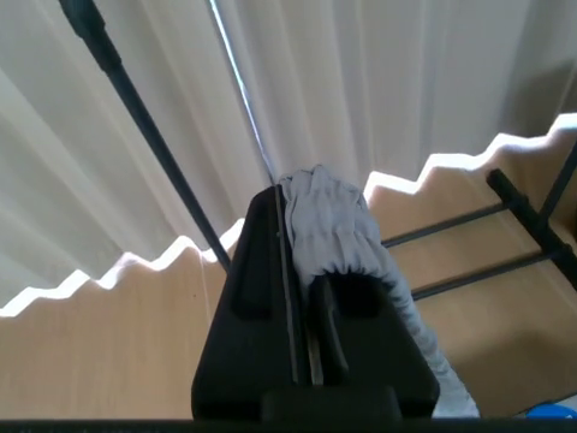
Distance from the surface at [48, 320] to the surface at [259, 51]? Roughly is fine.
Just about 99 centimetres.
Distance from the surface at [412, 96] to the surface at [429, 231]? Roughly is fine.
Just about 36 centimetres.
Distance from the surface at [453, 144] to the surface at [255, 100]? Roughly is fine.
Just about 59 centimetres.
